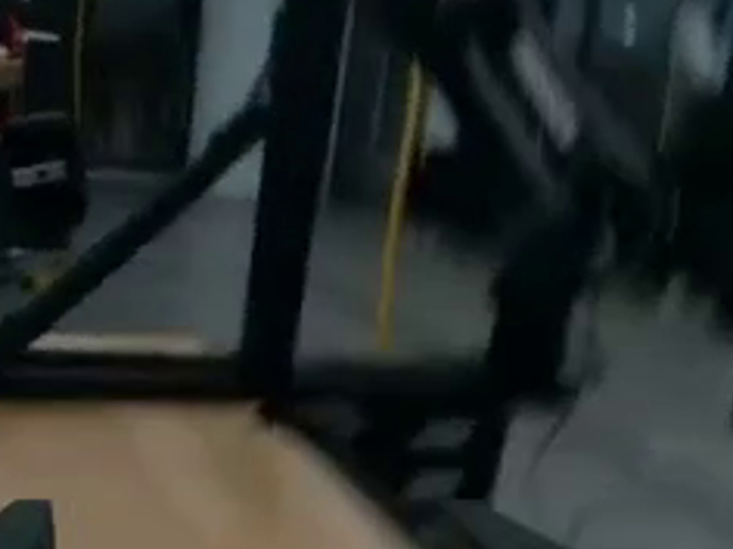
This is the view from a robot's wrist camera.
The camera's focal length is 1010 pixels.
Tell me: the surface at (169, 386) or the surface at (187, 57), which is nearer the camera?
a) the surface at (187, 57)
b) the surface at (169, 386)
b)
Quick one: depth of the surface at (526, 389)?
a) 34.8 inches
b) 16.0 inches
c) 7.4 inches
a)
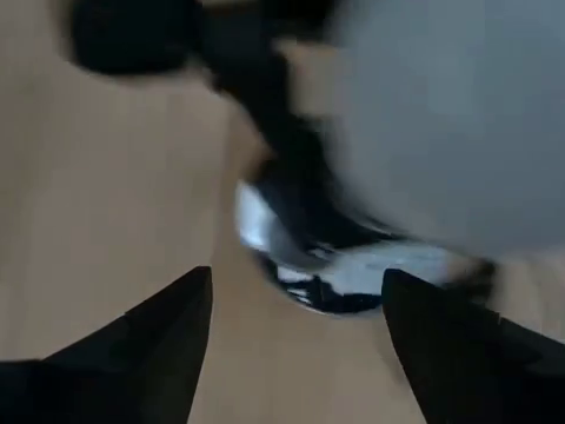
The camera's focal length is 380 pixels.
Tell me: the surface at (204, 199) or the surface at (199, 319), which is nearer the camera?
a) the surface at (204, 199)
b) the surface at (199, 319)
b)
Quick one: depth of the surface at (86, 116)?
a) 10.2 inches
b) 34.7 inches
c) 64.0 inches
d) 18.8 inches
a)
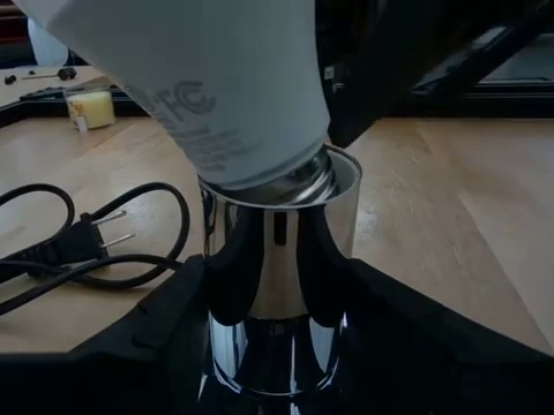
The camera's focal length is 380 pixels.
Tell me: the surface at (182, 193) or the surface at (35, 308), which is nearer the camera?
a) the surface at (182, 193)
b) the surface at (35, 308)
b)
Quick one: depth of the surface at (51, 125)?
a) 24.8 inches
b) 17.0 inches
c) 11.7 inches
b)
